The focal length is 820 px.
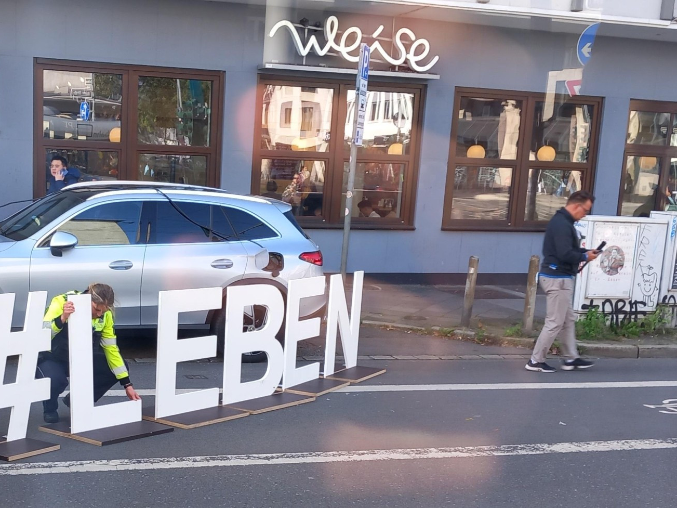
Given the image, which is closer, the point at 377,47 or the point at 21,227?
the point at 21,227

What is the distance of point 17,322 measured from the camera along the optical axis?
766 cm

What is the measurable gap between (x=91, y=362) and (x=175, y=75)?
277 inches

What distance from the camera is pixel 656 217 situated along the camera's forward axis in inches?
398

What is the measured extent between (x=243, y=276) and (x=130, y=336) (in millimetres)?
1477

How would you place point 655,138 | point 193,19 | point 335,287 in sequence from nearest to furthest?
point 335,287, point 193,19, point 655,138

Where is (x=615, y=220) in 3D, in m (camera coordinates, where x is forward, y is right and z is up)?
(9.72, 3.32, 0.40)

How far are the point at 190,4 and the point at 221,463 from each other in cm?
806

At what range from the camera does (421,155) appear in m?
12.9

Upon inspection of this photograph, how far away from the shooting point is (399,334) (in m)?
9.87

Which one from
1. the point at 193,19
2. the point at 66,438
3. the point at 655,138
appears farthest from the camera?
the point at 655,138

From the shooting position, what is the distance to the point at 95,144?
1180 centimetres

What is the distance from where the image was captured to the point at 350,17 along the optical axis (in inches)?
481

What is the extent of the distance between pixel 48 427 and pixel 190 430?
0.97 metres

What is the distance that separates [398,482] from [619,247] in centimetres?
574

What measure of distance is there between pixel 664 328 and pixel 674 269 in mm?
756

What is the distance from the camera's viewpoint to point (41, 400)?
5.45 meters

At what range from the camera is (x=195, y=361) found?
8280mm

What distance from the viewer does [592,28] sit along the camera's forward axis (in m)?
12.6

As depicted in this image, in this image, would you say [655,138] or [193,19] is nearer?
[193,19]

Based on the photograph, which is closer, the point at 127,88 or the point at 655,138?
the point at 127,88

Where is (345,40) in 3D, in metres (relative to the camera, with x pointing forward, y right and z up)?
(12.11, 0.10, 3.14)

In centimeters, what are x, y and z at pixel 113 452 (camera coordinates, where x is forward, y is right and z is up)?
(544, -146, -129)
